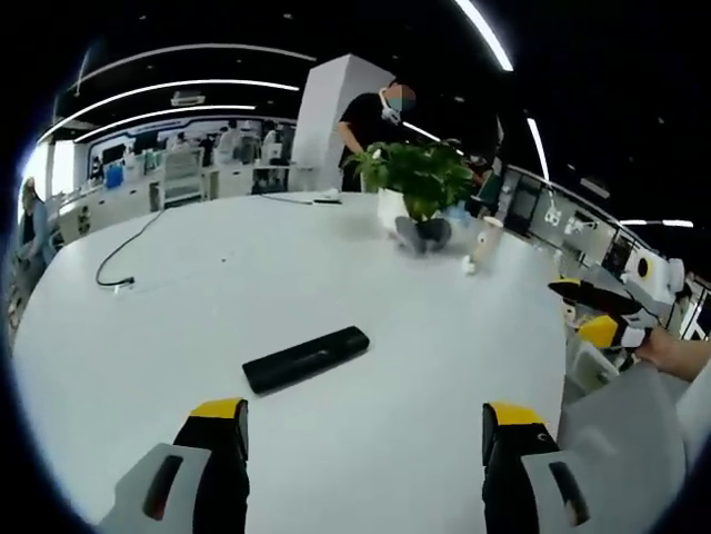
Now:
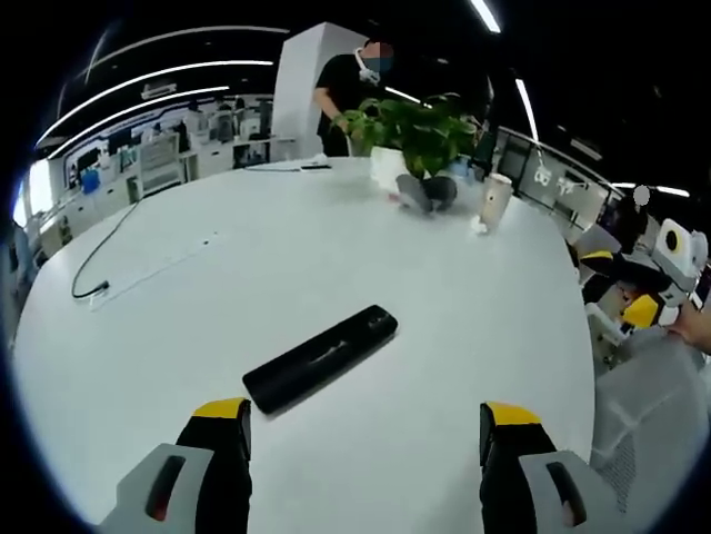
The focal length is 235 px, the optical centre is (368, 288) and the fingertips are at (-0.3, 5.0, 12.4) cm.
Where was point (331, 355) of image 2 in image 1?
[313, 358]
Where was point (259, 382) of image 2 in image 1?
[255, 370]
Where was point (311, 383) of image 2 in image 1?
[295, 376]
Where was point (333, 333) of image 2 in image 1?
[318, 342]
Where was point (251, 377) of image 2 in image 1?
[249, 366]
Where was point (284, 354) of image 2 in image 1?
[277, 352]
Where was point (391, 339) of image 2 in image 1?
[364, 353]
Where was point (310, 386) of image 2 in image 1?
[294, 378]
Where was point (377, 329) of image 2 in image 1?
[352, 345]
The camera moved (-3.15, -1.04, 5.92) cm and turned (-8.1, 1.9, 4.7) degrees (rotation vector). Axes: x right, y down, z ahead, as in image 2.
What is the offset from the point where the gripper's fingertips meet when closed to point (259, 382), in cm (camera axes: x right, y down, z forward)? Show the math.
Match in image 1: (255, 370)
Lens distortion: significant, but it mostly cancels in the depth
With the camera's turn undone = (255, 370) rotated by (8.1, -1.9, -4.7) degrees = (256, 344)
Disparity in y = 344 - 382 = -38 px
Pixels from centre = 344 - 288 = 56 px
Depth = (focal length * move down - pixels from centre * move ahead) / disparity = (235 * (-1.04) - 56 * 5.92) / (-38) = (-244.4 - 331.52) / (-38) = -575.92 / (-38) = 15.2 cm
Right of the camera ≈ -8.2 cm
Down from the camera ≈ 7.0 cm
Offset = (right, down, depth) - fingertips = (-8.2, 7.0, 15.2) - (-0.3, 5.0, 12.4) = (-7.9, 2.0, 2.8) cm
Would the fingertips close on that exact spot? no
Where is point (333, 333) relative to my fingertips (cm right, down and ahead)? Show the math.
Match in image 1: (318, 342)
Lens distortion: too large to triangulate
Depth ≈ 20.7 cm
Right of the camera = (x - centre x) * depth / focal length = (333 - 368) * 20.7 / 235 = -3.1 cm
Down from the camera = (y - centre y) * depth / focal length = (333 - 288) * 20.7 / 235 = 4.0 cm
Offset = (right, down, depth) - fingertips = (-3.1, 4.0, 20.7) - (-0.3, 5.0, 12.4) = (-2.8, -1.0, 8.3) cm
Would the fingertips close on that exact spot? no
